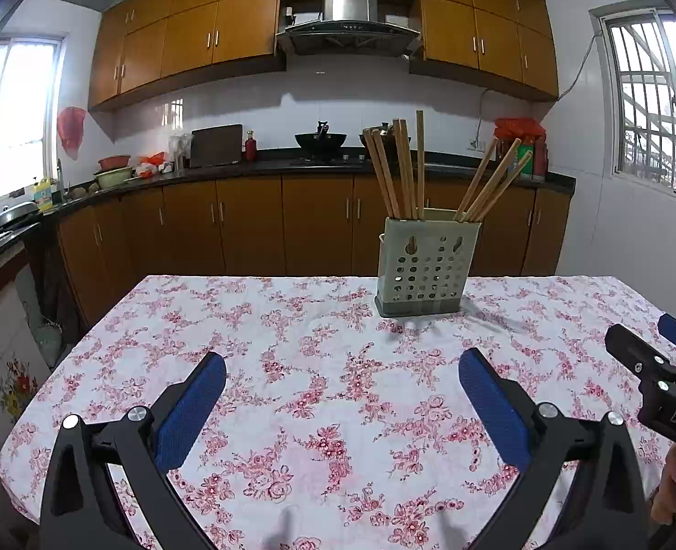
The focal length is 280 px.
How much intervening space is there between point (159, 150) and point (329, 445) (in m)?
2.457

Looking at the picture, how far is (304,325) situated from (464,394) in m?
0.225

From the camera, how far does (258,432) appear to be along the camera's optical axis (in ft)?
0.725

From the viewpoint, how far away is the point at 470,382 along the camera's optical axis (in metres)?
0.101

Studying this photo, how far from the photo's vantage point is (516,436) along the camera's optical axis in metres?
0.061

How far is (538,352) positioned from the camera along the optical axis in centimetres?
30.4

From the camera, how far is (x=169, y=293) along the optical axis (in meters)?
0.444

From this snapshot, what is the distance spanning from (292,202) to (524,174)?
171.3 centimetres

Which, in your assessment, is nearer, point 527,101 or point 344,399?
point 344,399

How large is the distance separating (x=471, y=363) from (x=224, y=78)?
7.550ft

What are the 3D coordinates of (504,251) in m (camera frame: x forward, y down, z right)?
(1.602, -0.149, 1.082)

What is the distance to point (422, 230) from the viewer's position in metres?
0.341

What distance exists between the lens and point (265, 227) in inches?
60.02

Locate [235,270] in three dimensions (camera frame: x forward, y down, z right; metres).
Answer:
(1.637, -0.024, -0.624)

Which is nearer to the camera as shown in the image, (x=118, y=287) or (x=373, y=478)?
(x=373, y=478)

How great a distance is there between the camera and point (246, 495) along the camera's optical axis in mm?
161

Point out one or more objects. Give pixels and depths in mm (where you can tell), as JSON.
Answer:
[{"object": "pink floral cloth", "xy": [325, 386], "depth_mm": 280}, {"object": "pale green perforated utensil holder", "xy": [423, 272], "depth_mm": 374}, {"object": "range hood", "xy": [348, 26]}, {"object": "dark counter", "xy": [298, 162], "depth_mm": 1537}]

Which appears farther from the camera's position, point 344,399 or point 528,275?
point 528,275
